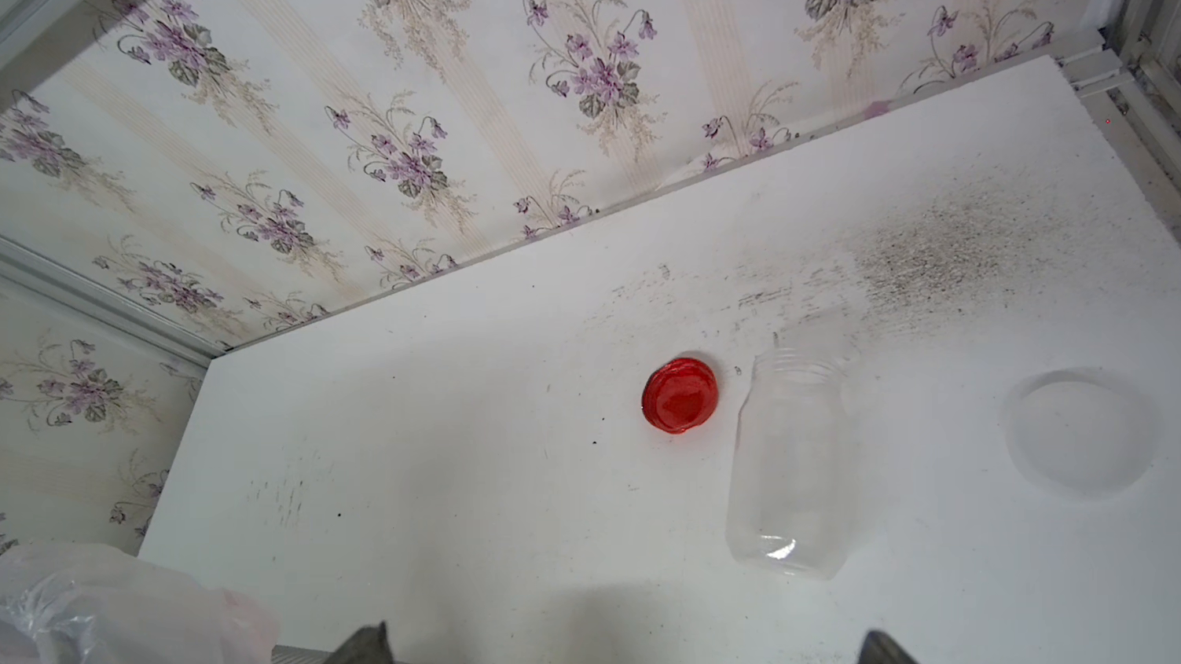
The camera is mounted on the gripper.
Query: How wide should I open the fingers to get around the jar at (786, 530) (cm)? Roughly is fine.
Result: 7
